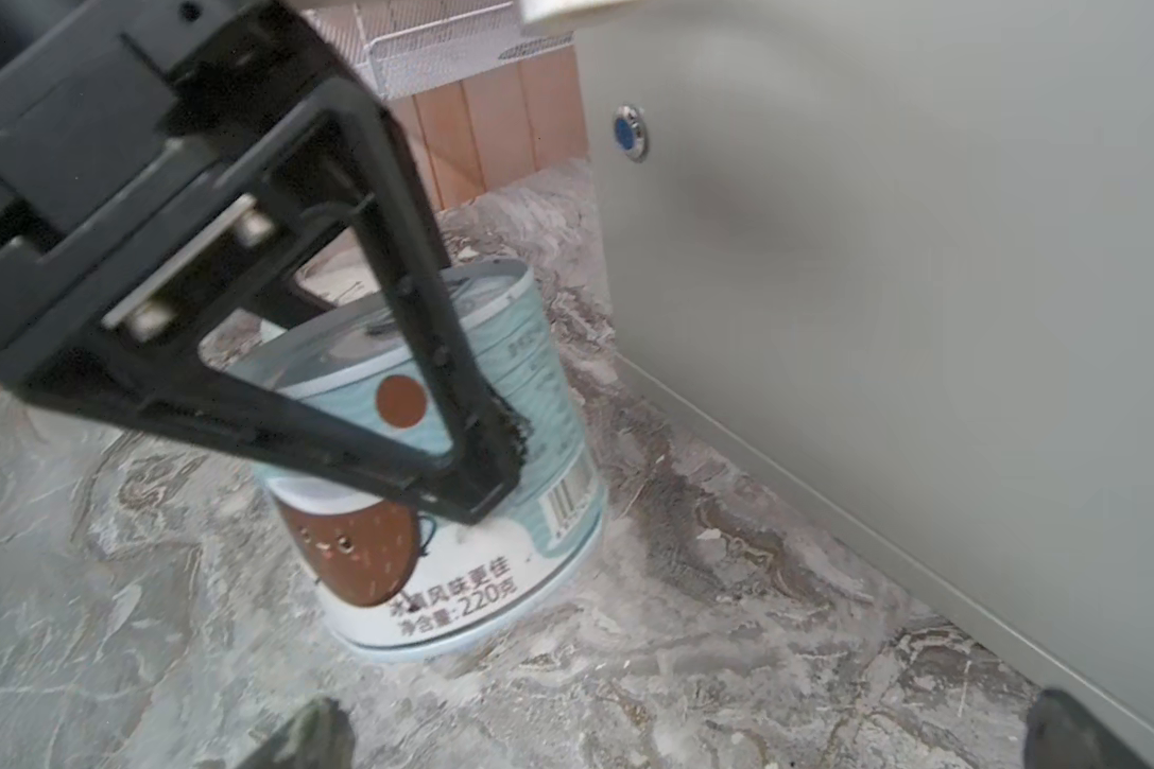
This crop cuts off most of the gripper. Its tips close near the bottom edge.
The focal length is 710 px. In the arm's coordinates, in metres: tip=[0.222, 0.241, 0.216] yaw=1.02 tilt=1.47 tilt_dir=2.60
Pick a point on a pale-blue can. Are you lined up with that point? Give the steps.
Pale-blue can: at (471, 576)
Where the gripper would land if lowered vertically: below the image
Gap right in the image ≈ -0.045 m
Gap up in the image ≈ 0.048 m
Image right, in the arm's axes = (cos(yaw), sin(yaw)) = (cos(1.02), sin(1.02)) = (0.523, 0.852)
Image up, in the arm's axes = (-sin(yaw), cos(yaw)) = (-0.852, 0.523)
Move = gap right × image right + gap up × image up = -0.045 × (0.523, 0.852) + 0.048 × (-0.852, 0.523) = (-0.064, -0.013) m
New position = tip + move = (0.222, 0.241) + (-0.064, -0.013) = (0.158, 0.228) m
Distance to move = √((-0.064)² + (-0.013)²) = 0.065 m
Lined up (within 0.02 m)? 0.065 ≥ 0.02, so no
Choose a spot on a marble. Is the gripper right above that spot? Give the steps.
Marble: at (153, 698)
Where the gripper would land if lowered vertically: below the image
Gap right in the image ≈ -0.256 m
Gap up in the image ≈ 0.141 m
Image right, in the arm's axes = (cos(yaw), sin(yaw)) = (cos(1.02), sin(1.02)) = (0.523, 0.852)
Image up, in the arm's axes = (-sin(yaw), cos(yaw)) = (-0.852, 0.523)
Move = gap right × image right + gap up × image up = -0.256 × (0.523, 0.852) + 0.141 × (-0.852, 0.523) = (-0.254, -0.144) m
New position = tip + move = (0.222, 0.241) + (-0.254, -0.144) = (-0.032, 0.097) m
Distance to move = √((-0.254)² + (-0.144)²) = 0.292 m
Lined up (within 0.02 m)? 0.292 ≥ 0.02, so no
